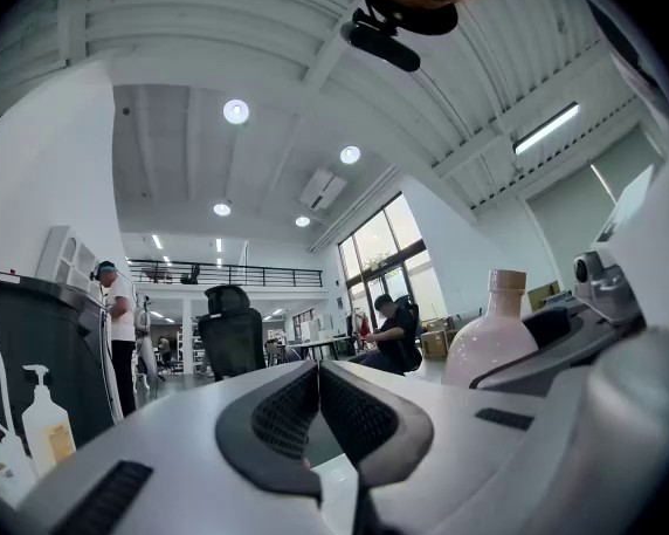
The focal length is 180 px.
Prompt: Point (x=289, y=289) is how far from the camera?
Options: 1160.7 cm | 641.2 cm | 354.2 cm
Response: 641.2 cm

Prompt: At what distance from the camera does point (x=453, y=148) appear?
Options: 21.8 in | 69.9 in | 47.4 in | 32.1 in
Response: 69.9 in

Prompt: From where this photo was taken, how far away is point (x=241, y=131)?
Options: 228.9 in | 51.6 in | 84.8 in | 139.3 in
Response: 139.3 in

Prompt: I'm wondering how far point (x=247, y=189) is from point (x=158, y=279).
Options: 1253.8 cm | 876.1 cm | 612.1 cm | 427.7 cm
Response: 427.7 cm

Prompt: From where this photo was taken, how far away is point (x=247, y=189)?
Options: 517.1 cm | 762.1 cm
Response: 517.1 cm

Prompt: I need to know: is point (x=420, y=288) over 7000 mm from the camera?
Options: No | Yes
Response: No

